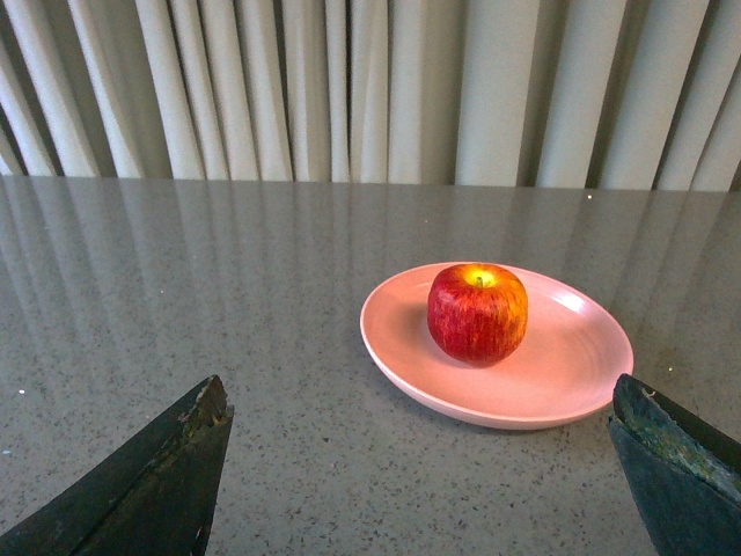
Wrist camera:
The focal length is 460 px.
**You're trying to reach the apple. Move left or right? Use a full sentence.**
To center on the apple, the arm must translate right.

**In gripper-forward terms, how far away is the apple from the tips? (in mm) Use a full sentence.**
The along-axis distance from the fingertips to the apple works out to 173 mm.

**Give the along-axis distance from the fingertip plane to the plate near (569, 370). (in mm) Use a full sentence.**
Looking down the gripper's axis, the fingertips are behind the plate by 178 mm.

